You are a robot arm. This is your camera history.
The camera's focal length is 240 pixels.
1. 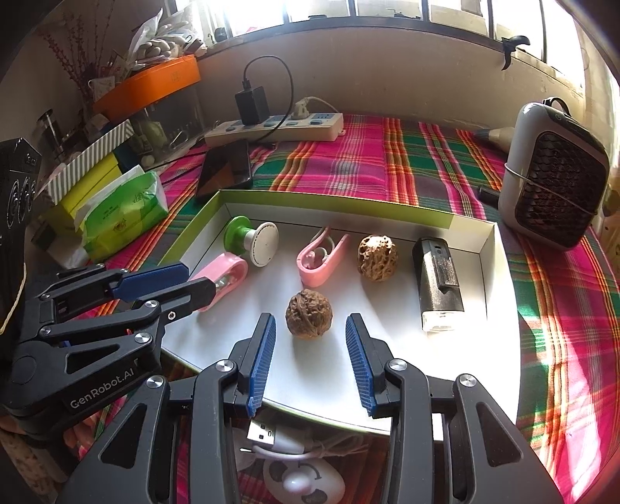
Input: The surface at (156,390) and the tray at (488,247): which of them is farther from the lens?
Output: tray at (488,247)
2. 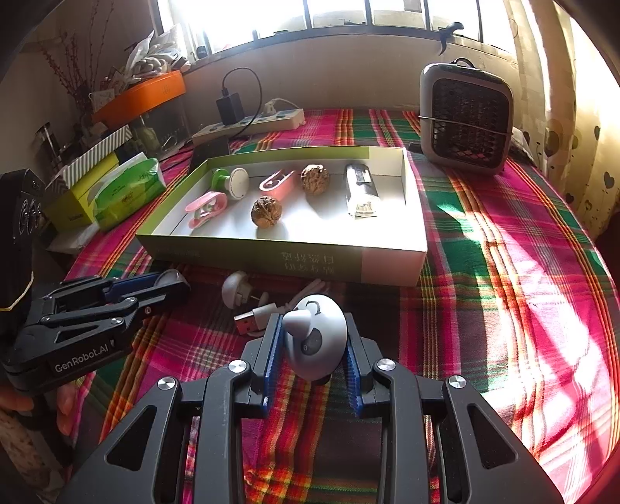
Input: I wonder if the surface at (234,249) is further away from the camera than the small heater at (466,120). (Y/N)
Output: N
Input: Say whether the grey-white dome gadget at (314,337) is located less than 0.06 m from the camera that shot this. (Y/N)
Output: N
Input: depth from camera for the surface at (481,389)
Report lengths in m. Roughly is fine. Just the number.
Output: 0.10
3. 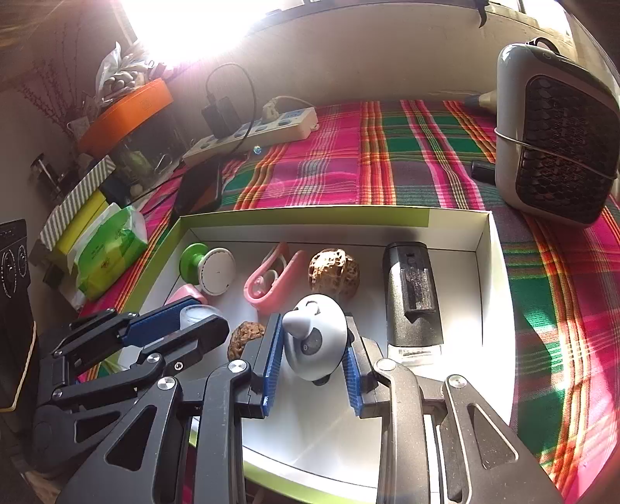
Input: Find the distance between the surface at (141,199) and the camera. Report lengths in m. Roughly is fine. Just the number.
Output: 0.40
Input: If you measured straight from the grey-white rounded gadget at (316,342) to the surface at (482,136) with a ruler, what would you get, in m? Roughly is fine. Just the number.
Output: 0.31
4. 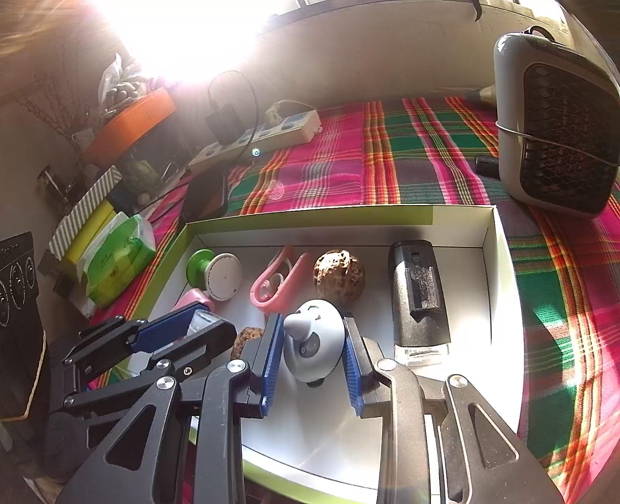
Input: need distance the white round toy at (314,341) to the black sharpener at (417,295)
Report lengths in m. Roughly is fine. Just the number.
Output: 0.05
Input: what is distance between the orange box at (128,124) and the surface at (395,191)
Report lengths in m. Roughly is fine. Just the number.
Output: 0.50
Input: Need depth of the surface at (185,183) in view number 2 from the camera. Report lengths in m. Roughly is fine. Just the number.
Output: 0.24
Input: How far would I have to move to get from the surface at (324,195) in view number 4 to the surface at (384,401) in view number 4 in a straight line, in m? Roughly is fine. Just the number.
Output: 0.18
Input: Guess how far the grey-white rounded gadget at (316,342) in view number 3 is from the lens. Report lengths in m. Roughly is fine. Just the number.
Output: 0.10
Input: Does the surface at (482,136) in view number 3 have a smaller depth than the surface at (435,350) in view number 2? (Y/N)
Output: N
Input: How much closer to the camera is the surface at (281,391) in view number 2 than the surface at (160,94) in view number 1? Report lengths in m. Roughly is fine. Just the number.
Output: 0.20
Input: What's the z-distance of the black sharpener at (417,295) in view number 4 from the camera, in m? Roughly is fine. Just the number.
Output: 0.10
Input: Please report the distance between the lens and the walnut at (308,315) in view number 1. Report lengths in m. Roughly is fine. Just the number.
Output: 0.13
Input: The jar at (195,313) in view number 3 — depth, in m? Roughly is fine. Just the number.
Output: 0.13
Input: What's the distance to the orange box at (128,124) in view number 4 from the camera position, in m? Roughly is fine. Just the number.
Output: 0.32
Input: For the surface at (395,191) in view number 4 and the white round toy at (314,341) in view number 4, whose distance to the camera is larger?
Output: surface at (395,191) in view number 4
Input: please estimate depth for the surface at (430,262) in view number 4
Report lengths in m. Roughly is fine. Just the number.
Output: 0.11
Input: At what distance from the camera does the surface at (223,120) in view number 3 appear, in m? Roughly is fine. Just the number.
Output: 0.33
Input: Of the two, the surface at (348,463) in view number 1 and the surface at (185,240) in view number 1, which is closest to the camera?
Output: surface at (348,463) in view number 1
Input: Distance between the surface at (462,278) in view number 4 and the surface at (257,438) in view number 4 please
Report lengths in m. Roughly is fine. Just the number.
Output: 0.15
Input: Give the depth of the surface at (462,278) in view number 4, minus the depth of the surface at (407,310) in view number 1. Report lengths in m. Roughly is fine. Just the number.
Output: -0.03
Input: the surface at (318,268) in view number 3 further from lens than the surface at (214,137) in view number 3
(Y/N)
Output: N
